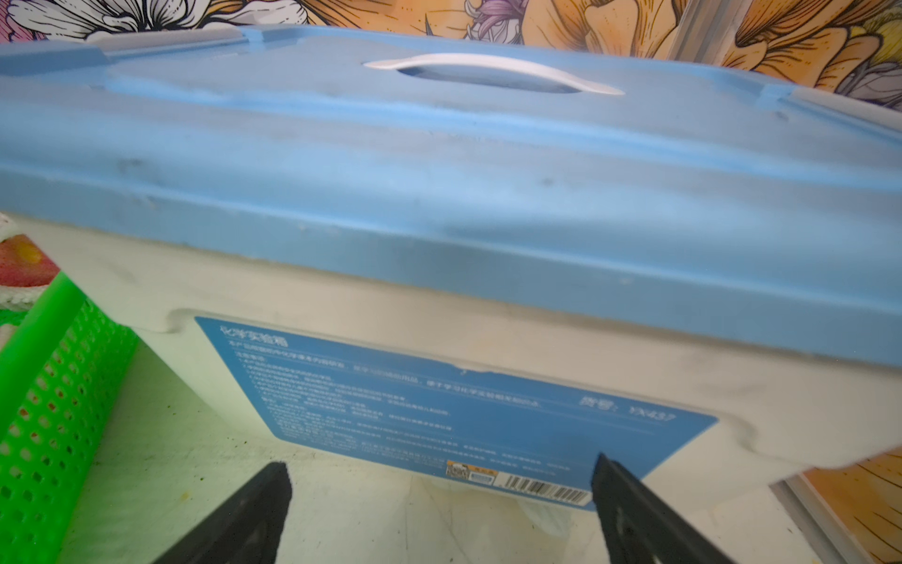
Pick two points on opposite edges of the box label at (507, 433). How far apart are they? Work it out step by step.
Actual size ≈ 16.8 cm
Edges: (235, 378), (658, 464)
Size in the image = sqrt((658 - 235)^2 + (464 - 378)^2) = 432 px
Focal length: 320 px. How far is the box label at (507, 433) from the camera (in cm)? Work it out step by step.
Distance from the camera = focal length * actual size / size in the image = 320 * 16.8 / 432 = 12.4 cm
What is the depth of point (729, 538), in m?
0.177
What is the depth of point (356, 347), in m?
0.101
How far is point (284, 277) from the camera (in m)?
0.082
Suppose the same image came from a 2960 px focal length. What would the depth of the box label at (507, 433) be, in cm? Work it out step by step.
Distance from the camera = focal length * actual size / size in the image = 2960 * 16.8 / 432 = 115.1 cm
